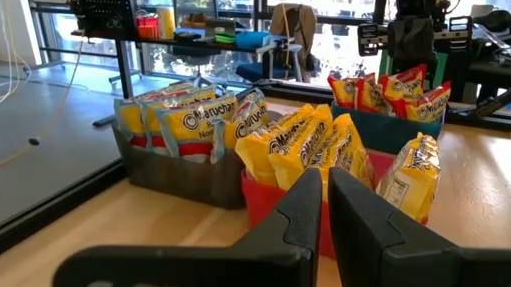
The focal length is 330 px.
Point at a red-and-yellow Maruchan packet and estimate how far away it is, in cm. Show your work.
Pixel: (185, 123)
Endpoints: (196, 105), (208, 156)
Apparent span = √((208 − 196)² + (156 − 105)²) = 52 px
True span ≈ 6.5 cm
Depth = focal length × true span ÷ apparent span = 330 × 6.5 ÷ 52 = 41.2 cm
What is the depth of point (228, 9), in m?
3.47
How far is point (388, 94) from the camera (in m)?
0.54
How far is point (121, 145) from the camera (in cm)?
40.7
